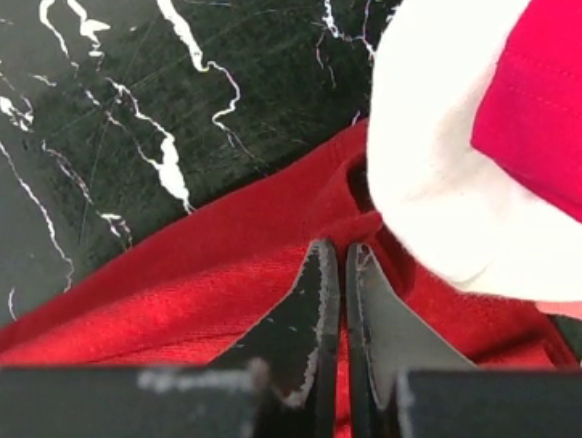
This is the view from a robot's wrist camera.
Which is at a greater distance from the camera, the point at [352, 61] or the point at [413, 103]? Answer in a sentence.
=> From the camera's viewpoint, the farther of the point at [352, 61] and the point at [413, 103] is the point at [352, 61].
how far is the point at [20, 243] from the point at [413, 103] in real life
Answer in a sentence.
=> distance from the point at [413, 103] to the point at [20, 243] is roughly 230 millimetres
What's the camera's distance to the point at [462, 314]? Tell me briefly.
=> The point at [462, 314] sits 242 millimetres from the camera.
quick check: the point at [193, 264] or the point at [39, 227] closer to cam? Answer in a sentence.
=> Comparing how far the point at [193, 264] and the point at [39, 227] are from the camera, the nearer is the point at [193, 264].
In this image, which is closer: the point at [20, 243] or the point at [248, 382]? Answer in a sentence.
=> Of the point at [20, 243] and the point at [248, 382], the lower depth value goes to the point at [248, 382].
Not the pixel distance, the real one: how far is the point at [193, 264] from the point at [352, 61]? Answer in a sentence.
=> The point at [193, 264] and the point at [352, 61] sit about 102 millimetres from each other.
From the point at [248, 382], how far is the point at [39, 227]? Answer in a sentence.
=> Measured in 3D, the distance from the point at [248, 382] to the point at [39, 227] is 290 millimetres.
